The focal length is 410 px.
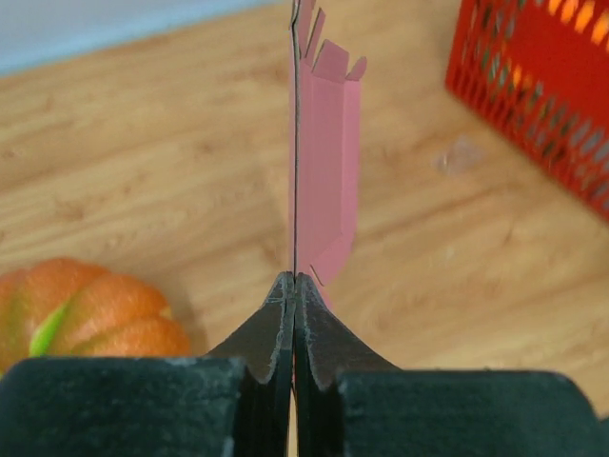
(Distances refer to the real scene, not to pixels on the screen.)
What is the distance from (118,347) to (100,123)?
37.8 cm

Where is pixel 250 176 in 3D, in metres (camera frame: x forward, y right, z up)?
(0.534, -0.070, 0.067)

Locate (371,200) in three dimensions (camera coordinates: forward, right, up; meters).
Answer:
(0.518, 0.084, 0.035)

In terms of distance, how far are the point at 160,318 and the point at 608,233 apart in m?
0.52

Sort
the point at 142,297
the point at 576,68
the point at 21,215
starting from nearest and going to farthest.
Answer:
the point at 142,297 → the point at 576,68 → the point at 21,215

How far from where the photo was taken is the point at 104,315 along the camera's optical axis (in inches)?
12.91

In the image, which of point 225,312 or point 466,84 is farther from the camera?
point 466,84

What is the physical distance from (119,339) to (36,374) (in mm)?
325

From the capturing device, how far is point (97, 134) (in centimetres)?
56.4

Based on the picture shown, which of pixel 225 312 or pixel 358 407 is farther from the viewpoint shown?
pixel 225 312

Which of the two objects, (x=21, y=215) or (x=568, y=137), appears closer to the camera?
(x=568, y=137)

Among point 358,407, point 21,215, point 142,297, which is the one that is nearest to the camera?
point 358,407

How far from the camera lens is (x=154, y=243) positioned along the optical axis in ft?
1.62

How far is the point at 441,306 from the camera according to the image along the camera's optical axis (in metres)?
0.46

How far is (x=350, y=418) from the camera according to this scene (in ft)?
0.11

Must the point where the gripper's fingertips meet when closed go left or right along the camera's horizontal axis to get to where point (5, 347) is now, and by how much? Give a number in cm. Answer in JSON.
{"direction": "left", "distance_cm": 23.1}

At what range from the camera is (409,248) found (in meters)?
0.49

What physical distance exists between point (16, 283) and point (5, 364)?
0.07 meters

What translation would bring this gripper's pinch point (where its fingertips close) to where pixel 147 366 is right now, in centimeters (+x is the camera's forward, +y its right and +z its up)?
(-11.6, -0.9, 0.8)

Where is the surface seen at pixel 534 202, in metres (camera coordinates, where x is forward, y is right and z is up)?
(0.516, 0.287, 0.033)

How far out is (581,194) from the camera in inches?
19.69

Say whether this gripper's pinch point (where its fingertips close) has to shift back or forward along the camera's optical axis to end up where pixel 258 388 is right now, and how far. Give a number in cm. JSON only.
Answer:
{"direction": "back", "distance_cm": 10.9}

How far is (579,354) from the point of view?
1.440ft

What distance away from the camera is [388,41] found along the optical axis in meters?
0.63

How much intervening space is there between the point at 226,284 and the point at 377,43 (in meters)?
0.43

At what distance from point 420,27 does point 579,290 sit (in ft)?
1.46

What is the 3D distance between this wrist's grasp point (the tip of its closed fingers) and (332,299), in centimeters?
32.4
